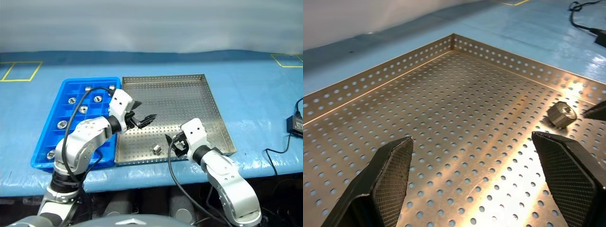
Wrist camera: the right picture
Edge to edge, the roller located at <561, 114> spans 0.039 metres.
